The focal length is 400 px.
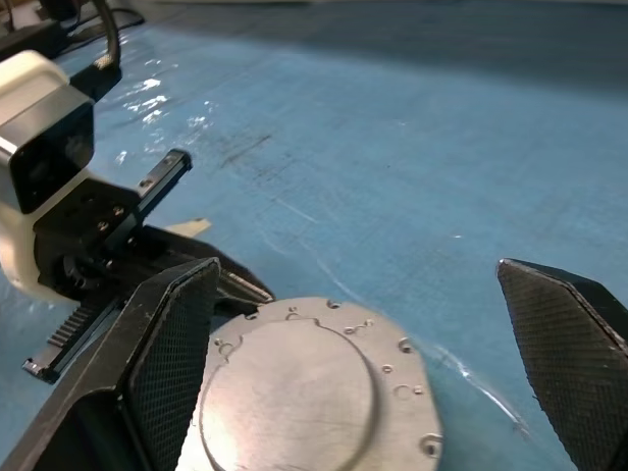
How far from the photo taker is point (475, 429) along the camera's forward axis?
15.2 centimetres

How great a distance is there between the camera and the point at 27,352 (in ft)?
0.75

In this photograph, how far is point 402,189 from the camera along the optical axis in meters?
0.27

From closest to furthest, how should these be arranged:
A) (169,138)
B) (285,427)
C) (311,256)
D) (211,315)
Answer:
(211,315) → (285,427) → (311,256) → (169,138)

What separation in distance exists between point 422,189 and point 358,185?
4.4 centimetres

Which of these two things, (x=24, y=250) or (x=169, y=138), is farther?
(x=169, y=138)

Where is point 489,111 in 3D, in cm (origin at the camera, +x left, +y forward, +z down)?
(-13.7, 31.3, -9.7)

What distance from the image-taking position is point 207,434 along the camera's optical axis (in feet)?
0.42

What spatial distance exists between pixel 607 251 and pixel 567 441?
16.3 centimetres

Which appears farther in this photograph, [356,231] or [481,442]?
[356,231]

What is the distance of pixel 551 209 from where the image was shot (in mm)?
226

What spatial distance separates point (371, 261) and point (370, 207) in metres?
0.05

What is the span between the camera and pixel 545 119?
0.949 feet

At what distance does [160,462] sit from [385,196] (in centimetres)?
22.2

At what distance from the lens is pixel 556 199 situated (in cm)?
23.1

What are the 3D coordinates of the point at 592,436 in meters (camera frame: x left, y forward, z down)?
(-0.046, 0.066, 0.033)

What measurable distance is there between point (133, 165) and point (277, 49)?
266mm

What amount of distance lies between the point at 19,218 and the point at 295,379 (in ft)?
0.42

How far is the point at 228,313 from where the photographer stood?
0.18m

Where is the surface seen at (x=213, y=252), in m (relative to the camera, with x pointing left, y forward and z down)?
(0.046, 0.186, 0.008)

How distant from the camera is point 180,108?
0.45 metres

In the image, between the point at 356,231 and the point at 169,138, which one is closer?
the point at 356,231

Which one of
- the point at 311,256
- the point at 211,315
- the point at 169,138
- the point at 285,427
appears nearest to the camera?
the point at 211,315
